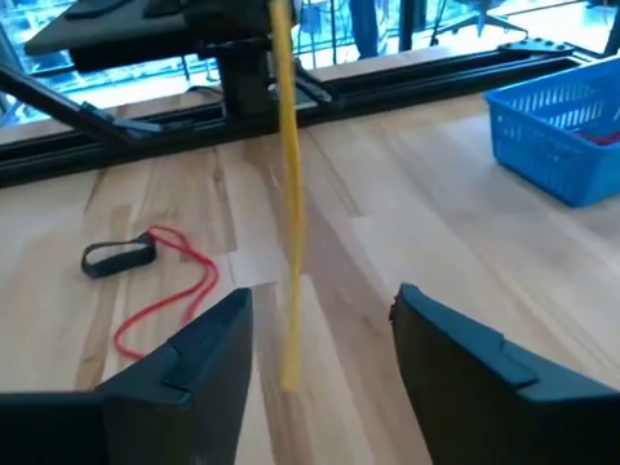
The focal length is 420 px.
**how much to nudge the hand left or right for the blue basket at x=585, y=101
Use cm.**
right by 25.7 cm

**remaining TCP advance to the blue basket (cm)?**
approximately 29.7 cm

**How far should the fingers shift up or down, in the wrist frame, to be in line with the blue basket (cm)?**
up by 3.5 cm

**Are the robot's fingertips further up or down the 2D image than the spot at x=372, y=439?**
up

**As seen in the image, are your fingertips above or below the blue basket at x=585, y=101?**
below

